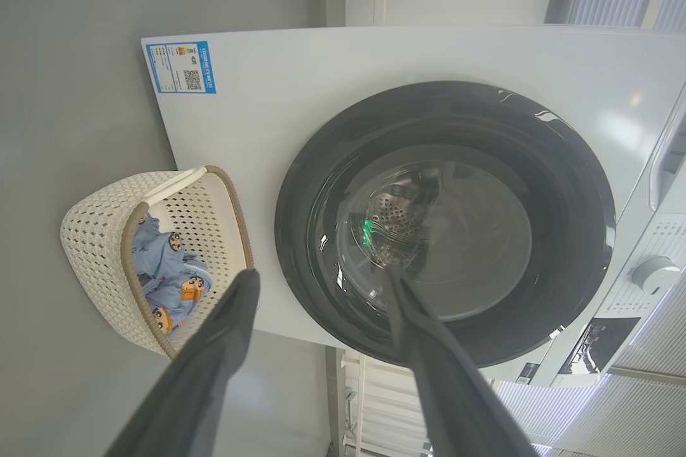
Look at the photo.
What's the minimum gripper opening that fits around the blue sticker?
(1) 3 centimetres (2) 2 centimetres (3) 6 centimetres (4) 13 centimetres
(3)
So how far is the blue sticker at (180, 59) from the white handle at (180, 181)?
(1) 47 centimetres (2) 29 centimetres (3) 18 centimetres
(3)
